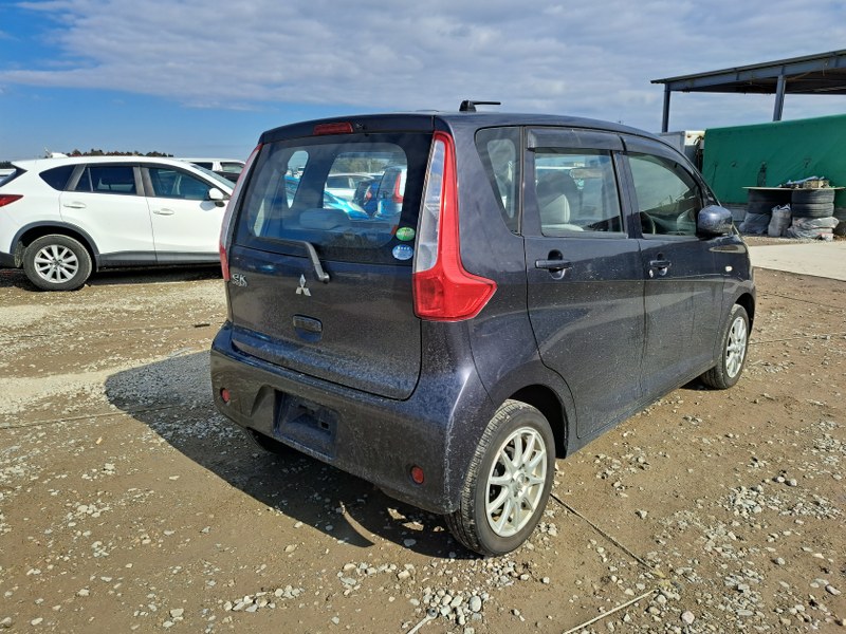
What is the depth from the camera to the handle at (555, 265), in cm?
199.4
